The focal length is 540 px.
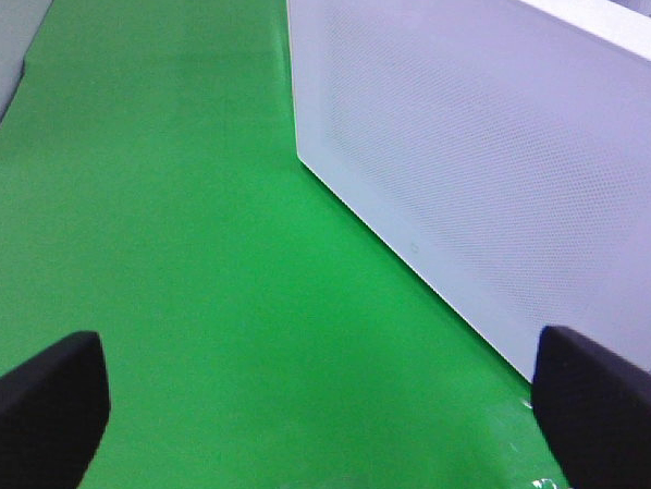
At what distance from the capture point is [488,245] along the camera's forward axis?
0.339 m

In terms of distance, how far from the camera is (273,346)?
0.415 m

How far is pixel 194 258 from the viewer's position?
18.64 inches

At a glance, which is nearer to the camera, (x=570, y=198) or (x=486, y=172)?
(x=570, y=198)

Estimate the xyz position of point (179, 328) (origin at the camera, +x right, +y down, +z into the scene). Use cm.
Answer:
(-11.6, 6.6, 42.8)

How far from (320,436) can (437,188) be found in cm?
18.4

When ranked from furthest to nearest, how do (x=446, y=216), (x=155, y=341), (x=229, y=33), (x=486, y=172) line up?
(x=229, y=33), (x=155, y=341), (x=446, y=216), (x=486, y=172)

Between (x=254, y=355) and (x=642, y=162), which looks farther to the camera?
(x=254, y=355)

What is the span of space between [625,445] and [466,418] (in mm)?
299

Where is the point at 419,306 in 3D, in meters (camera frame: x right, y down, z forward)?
(0.076, 0.050, 0.434)

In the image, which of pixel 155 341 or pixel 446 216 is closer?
pixel 446 216

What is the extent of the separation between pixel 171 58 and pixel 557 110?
56.4 centimetres

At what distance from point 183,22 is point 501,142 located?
599 millimetres

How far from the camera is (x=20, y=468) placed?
8.9 centimetres

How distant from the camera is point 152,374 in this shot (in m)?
0.404

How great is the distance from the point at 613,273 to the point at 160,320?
32.4cm

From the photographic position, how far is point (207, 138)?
0.578m

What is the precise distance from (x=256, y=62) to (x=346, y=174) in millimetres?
295

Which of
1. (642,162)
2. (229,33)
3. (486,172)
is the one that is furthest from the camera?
(229,33)

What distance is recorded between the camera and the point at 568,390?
0.354ft

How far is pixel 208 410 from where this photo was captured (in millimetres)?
384

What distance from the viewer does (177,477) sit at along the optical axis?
0.356m

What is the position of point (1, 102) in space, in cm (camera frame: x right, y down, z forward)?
(-38.5, -16.8, 63.7)
